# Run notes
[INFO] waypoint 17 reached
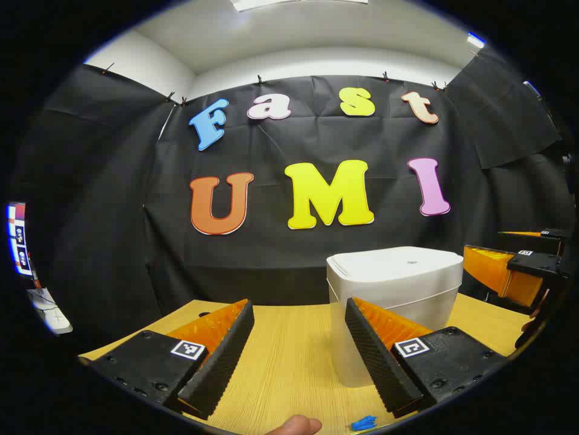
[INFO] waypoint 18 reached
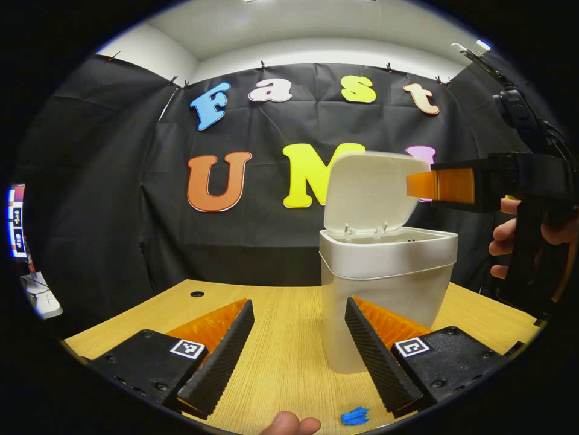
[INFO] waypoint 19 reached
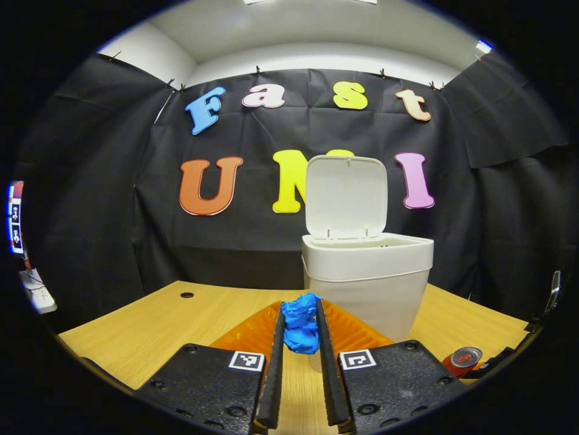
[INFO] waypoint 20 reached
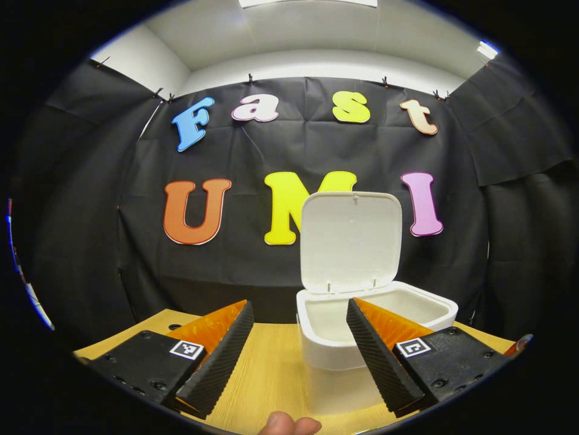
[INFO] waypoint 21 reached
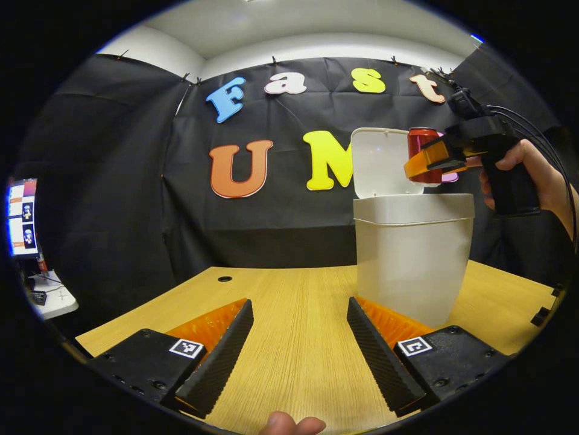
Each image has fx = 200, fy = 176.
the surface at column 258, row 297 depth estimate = 47.4 cm
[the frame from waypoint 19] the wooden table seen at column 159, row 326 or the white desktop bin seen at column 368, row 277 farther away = The wooden table
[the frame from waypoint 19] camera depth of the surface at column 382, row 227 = 39.2 cm
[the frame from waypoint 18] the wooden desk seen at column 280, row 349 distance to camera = 31.5 cm
